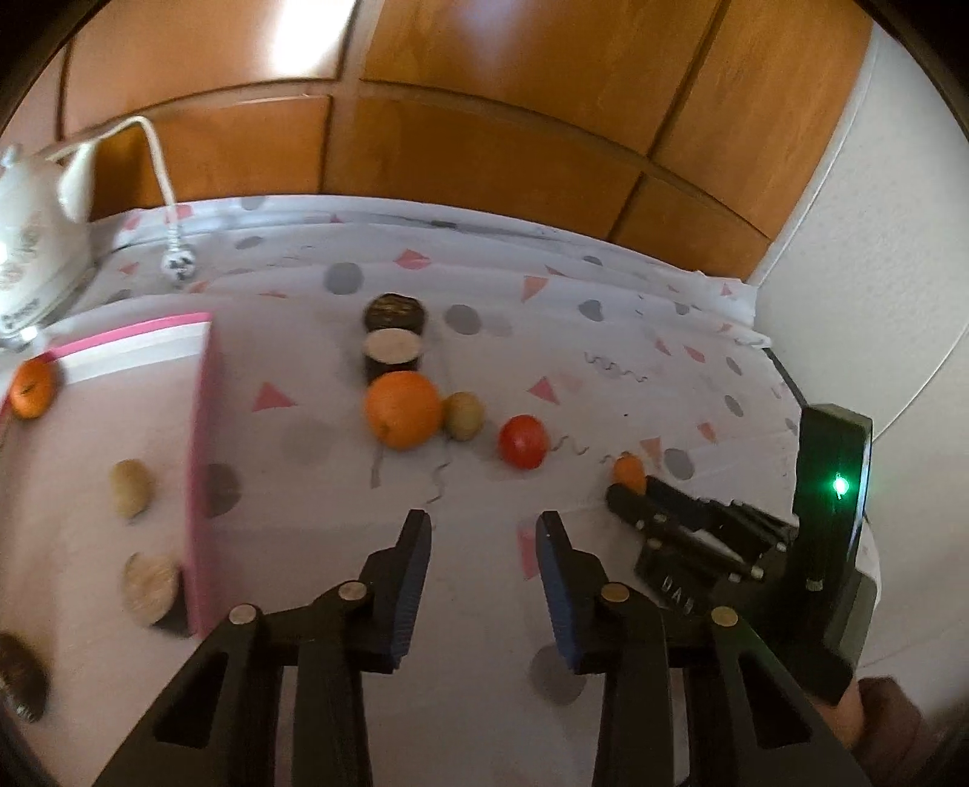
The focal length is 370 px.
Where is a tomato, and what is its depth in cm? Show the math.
Pixel: (523, 440)
Endpoints: (509, 464), (538, 420)
Span in pixels = sqrt((538 - 509)^2 + (464 - 420)^2) = 53 px
Physical span ≈ 3.0 cm
Depth = focal length * physical span / span in pixels = 370 * 3.0 / 53 = 20.9 cm
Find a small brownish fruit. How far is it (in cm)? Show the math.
Pixel: (463, 415)
Endpoints: (464, 391), (464, 442)
Span in pixels = 442 - 391 = 51 px
Physical span ≈ 2.8 cm
Depth = focal length * physical span / span in pixels = 370 * 2.8 / 51 = 20.3 cm
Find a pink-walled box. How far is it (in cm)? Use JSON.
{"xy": [200, 424], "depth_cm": 14.6}
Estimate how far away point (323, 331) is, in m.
0.232
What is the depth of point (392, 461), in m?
0.192
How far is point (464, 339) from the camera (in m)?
0.275
